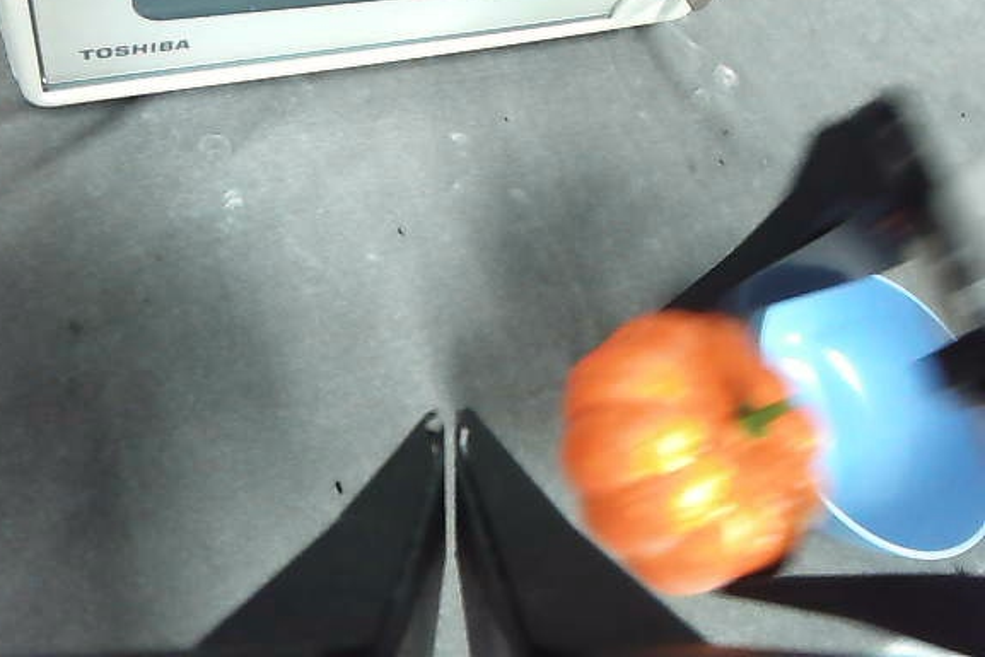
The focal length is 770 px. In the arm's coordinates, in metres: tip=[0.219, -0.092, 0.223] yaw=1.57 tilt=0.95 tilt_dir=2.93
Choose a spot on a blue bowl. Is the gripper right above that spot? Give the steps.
Blue bowl: at (903, 453)
Spot straight below the gripper: (300, 610)
Error right in the picture ≈ 0.294 m
Error up in the picture ≈ 0.081 m
Picture right, in the arm's axes = (cos(yaw), sin(yaw)) = (cos(1.57), sin(1.57)) = (0.001, 1.000)
Picture up, in the arm's axes = (-sin(yaw), cos(yaw)) = (-1.000, 0.001)
Move = error right × picture right + error up × picture up = 0.294 × (0.001, 1.000) + 0.081 × (-1.000, 0.001) = (-0.081, 0.294) m
New position = tip + move = (0.219, -0.092) + (-0.081, 0.294) = (0.138, 0.202) m
Distance to move = √((-0.081)² + 0.294²) = 0.305 m
Lined up (within 0.02 m)? 0.305 ≥ 0.02, so no
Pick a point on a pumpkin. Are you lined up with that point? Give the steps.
Pumpkin: at (690, 451)
Spot straight below the gripper: (300, 610)
Error right in the picture ≈ 0.081 m
Error up in the picture ≈ 0.022 m
Picture right, in the arm's axes = (cos(yaw), sin(yaw)) = (cos(1.57), sin(1.57)) = (0.001, 1.000)
Picture up, in the arm's axes = (-sin(yaw), cos(yaw)) = (-1.000, 0.001)
Move = error right × picture right + error up × picture up = 0.081 × (0.001, 1.000) + 0.022 × (-1.000, 0.001) = (-0.022, 0.081) m
New position = tip + move = (0.219, -0.092) + (-0.022, 0.081) = (0.197, -0.011) m
Distance to move = √((-0.022)² + 0.081²) = 0.084 m
Lined up (within 0.02 m)? 0.084 ≥ 0.02, so no
